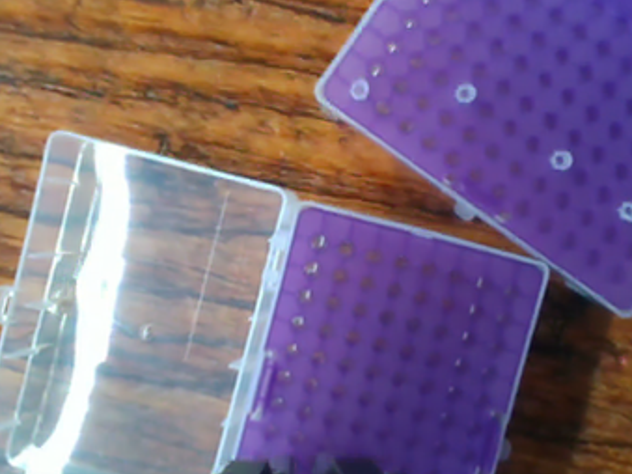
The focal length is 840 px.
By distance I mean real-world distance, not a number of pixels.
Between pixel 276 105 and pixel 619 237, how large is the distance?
0.414ft

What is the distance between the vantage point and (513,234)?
10.33 inches

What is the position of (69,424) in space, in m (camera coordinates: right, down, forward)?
(-0.090, 0.069, 0.310)

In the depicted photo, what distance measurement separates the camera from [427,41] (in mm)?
260

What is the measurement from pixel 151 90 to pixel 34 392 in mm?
119

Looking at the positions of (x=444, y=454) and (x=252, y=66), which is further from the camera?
(x=252, y=66)

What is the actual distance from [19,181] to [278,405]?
127 millimetres

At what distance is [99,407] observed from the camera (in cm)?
31.0

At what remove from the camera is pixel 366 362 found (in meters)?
0.264

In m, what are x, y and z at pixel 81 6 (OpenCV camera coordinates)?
(-0.084, -0.083, 0.303)

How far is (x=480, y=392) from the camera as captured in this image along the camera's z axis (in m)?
0.264

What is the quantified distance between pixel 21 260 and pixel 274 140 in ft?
0.331

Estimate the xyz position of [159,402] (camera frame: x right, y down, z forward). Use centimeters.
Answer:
(-5.8, 6.1, 30.9)

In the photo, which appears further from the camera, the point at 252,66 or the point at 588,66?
the point at 252,66

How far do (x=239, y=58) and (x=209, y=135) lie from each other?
3.0cm

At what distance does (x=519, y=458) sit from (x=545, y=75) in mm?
140

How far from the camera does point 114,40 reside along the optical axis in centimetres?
30.4

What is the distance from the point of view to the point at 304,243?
263 mm

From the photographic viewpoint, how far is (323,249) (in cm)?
26.2

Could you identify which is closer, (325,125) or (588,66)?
(588,66)

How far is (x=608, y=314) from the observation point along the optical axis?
30.8 cm
